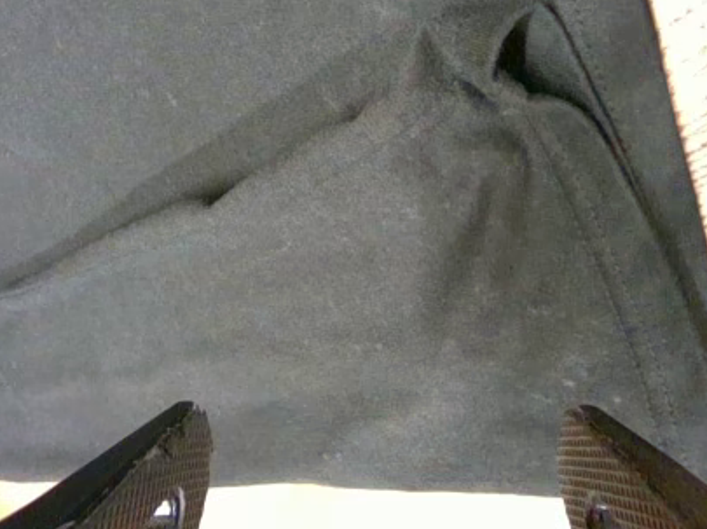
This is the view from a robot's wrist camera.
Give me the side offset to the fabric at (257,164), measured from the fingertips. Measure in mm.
Left by 41 millimetres
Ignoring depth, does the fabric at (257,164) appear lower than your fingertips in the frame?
No
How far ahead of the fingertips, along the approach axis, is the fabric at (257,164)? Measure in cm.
Approximately 10.3 centimetres
